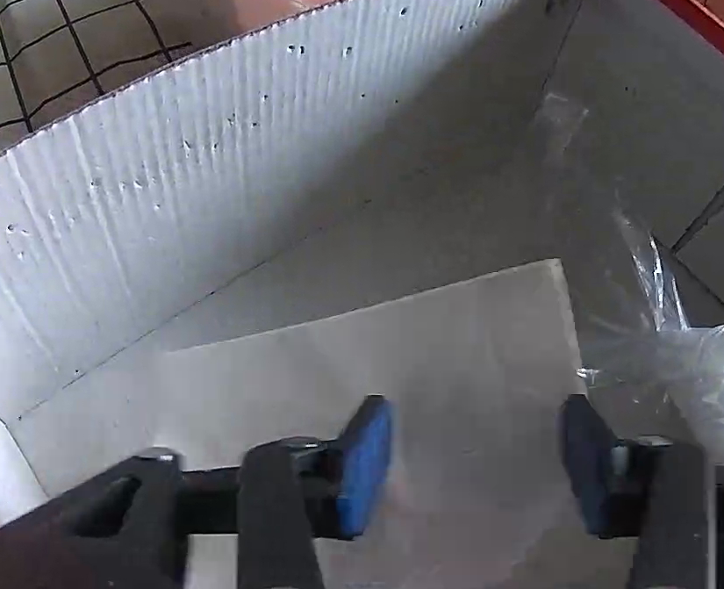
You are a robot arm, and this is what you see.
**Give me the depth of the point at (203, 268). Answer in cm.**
The depth is 21.2 centimeters.

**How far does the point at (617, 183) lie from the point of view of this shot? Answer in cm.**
It's 27.3 centimeters away.

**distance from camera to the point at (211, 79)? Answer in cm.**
Around 15.5 centimeters.

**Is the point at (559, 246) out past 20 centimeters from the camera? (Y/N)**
Y

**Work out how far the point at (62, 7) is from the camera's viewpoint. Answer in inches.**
That's 11.6 inches.

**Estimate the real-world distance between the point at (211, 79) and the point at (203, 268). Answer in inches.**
2.9 inches or so.

